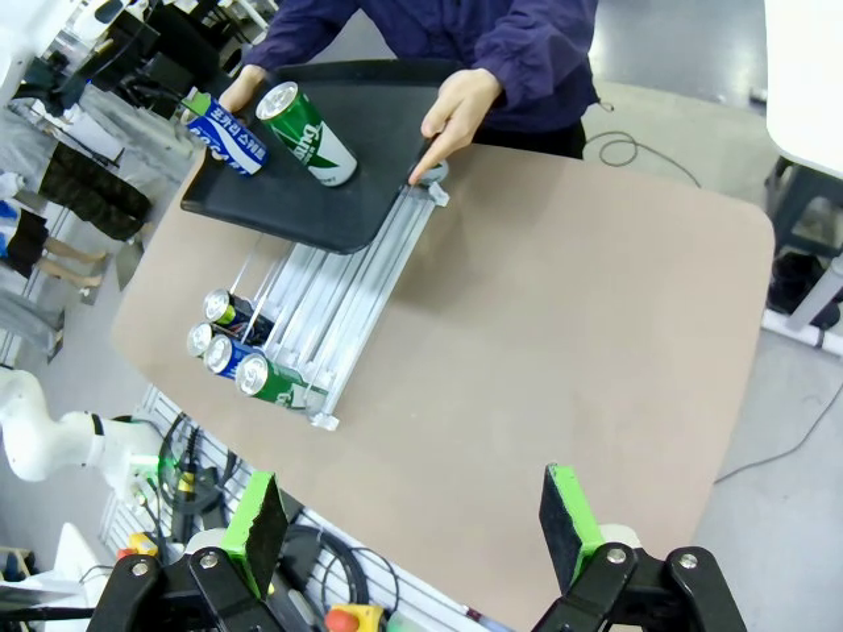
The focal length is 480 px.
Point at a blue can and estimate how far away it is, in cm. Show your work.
Pixel: (224, 354)
Endpoints: (222, 375), (238, 340)
Size in pixels = sqrt((238 - 222)^2 + (375 - 340)^2) = 38 px
True size ≈ 5.0 cm
Distance = focal length * true size / size in pixels = 480 * 5.0 / 38 = 63.2 cm
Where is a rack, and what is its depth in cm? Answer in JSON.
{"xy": [323, 296], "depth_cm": 71.9}
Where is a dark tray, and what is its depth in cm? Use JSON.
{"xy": [376, 104], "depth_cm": 57.3}
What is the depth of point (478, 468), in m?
0.552
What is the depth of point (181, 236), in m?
0.957
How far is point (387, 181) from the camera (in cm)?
51.6
